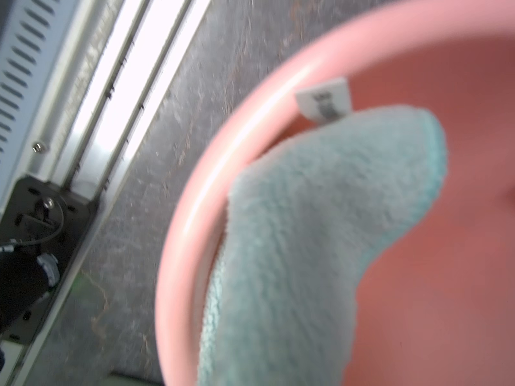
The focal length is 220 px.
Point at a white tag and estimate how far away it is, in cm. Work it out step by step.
Location: (323, 101)
Endpoints: (300, 109), (350, 94)
Size in pixels = sqrt((350 - 300)^2 + (109 - 94)^2) = 52 px
Physical size ≈ 1.4 cm
Distance = focal length * physical size / size in pixels = 220 * 1.4 / 52 = 5.9 cm
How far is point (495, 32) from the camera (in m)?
0.06
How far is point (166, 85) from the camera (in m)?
0.21
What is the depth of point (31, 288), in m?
0.24
